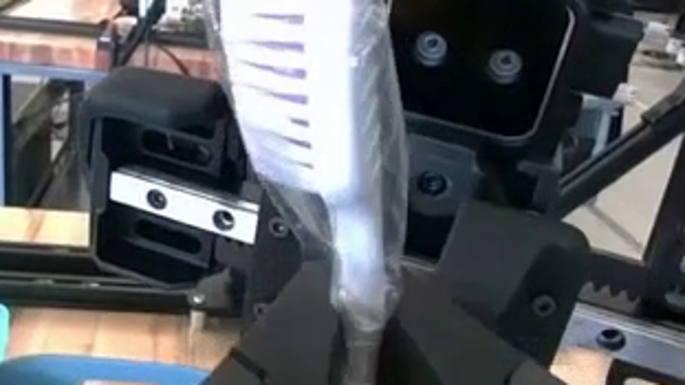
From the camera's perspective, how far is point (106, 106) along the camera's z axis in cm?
18.5

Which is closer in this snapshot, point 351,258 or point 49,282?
point 351,258

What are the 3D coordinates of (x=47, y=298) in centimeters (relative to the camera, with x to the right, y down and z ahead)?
(-23.7, 8.5, 55.5)

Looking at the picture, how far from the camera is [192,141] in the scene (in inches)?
7.65

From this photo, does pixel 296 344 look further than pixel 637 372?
No

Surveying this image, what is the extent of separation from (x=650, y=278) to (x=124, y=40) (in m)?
1.514

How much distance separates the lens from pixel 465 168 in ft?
0.612

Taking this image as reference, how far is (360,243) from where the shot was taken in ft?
0.296

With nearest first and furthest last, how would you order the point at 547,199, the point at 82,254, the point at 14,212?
the point at 547,199, the point at 82,254, the point at 14,212

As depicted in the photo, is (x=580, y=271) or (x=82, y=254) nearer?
(x=580, y=271)

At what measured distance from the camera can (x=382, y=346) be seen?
90 millimetres

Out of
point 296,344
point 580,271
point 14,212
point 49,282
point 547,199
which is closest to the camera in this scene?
point 296,344

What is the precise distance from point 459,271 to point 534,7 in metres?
0.065

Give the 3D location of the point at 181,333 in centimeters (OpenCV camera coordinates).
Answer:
(-12.8, 11.2, 55.8)

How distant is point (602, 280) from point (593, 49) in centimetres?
5.7

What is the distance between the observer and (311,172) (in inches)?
3.55

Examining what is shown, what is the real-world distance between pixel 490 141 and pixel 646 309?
0.185ft

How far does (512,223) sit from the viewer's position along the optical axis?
16.3 centimetres

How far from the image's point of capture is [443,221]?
18.7 centimetres

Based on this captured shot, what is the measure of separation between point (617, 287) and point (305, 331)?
0.125 meters

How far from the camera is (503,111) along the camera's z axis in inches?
7.29

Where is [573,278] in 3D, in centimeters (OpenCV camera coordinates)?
(5.1, 1.9, 16.4)

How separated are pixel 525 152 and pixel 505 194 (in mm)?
12
